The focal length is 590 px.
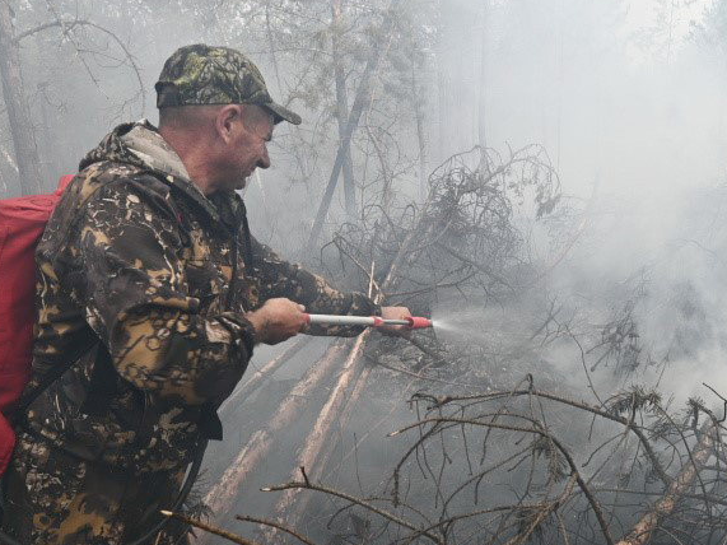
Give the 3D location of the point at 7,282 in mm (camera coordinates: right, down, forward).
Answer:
(-1236, 34, 2486)

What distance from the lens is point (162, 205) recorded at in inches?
93.3

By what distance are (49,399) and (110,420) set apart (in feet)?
0.76

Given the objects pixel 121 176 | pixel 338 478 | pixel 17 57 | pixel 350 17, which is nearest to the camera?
pixel 121 176

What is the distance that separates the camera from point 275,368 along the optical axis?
7860mm

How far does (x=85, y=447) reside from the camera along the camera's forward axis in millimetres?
2544

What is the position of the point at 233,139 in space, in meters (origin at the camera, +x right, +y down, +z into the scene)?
(-0.52, -0.58, 2.78)

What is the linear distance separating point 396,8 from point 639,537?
12.0 meters

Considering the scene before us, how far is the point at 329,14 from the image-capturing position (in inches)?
668

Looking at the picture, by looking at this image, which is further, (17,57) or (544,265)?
(544,265)

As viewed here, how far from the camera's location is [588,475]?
215 inches

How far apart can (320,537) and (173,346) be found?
324 centimetres

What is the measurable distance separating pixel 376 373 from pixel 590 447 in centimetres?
283

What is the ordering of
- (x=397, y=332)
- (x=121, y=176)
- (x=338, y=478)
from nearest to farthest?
(x=121, y=176), (x=397, y=332), (x=338, y=478)

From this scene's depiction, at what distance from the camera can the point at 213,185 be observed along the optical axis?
281 cm

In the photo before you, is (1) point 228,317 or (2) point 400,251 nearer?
(1) point 228,317

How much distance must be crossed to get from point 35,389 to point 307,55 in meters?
12.1

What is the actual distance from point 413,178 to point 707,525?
23.5 metres

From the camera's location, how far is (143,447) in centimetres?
260

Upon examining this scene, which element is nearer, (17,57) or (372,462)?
(372,462)

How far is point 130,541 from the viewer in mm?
2710

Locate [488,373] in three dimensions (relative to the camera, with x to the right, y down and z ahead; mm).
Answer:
(1626, 1280, 7325)

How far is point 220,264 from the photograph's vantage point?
2678 millimetres
